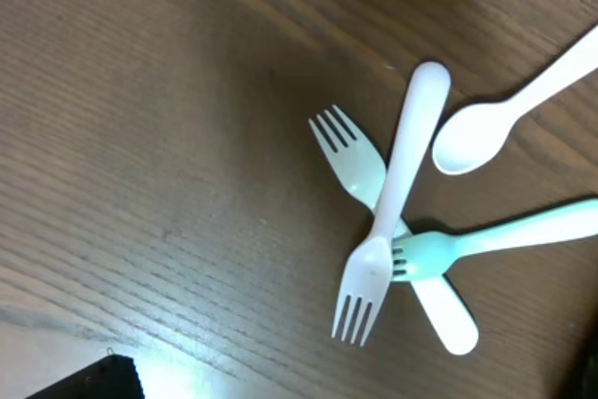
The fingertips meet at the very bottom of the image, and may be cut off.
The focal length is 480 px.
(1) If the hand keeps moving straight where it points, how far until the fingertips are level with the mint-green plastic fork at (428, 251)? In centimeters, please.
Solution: ~15.8 centimeters.
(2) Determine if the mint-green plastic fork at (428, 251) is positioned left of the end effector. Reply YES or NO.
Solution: NO.
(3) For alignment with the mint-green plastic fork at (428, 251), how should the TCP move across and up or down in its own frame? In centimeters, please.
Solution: Right: 4.0 centimeters, then down: 6.4 centimeters.
